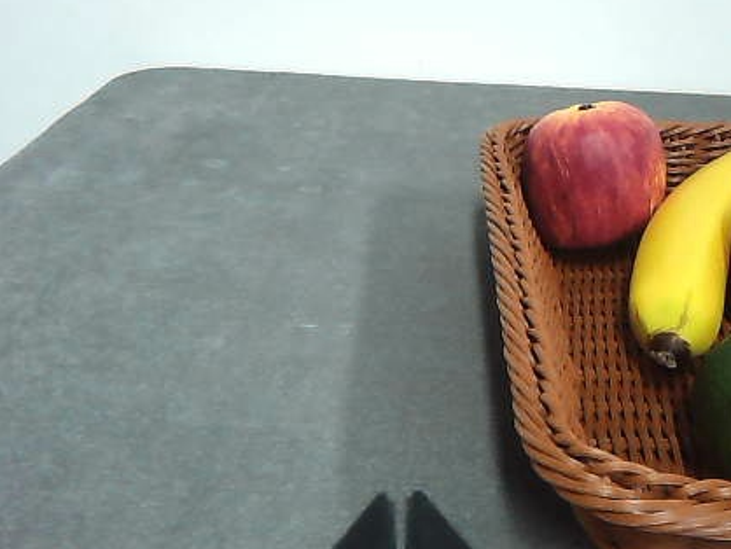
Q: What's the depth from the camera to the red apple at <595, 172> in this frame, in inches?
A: It's 14.8 in away.
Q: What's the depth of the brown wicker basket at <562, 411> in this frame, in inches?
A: It's 9.2 in away.
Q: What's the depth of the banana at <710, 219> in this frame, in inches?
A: It's 14.4 in away.
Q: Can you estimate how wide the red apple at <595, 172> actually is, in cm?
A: Looks like 6.9 cm.
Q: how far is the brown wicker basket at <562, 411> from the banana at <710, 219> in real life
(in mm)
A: They're about 178 mm apart.
